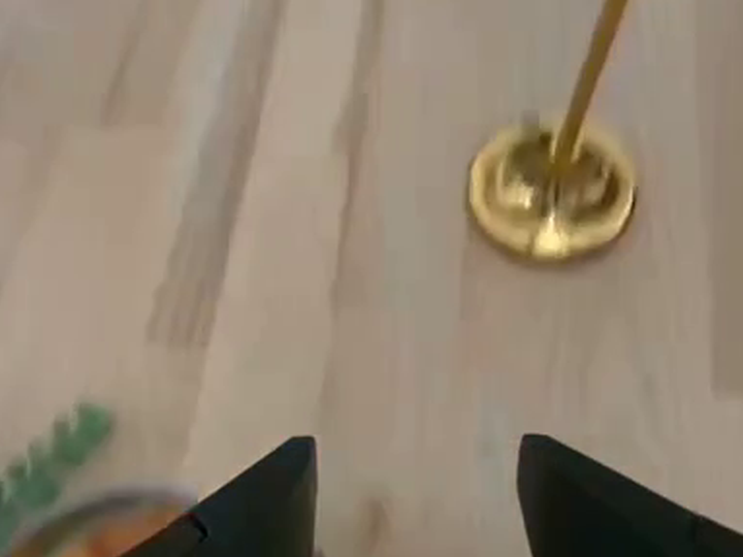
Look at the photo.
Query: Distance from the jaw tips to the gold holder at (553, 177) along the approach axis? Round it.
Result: 0.17m
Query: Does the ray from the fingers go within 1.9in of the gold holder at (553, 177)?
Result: nope
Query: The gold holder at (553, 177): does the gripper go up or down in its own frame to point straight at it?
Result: up
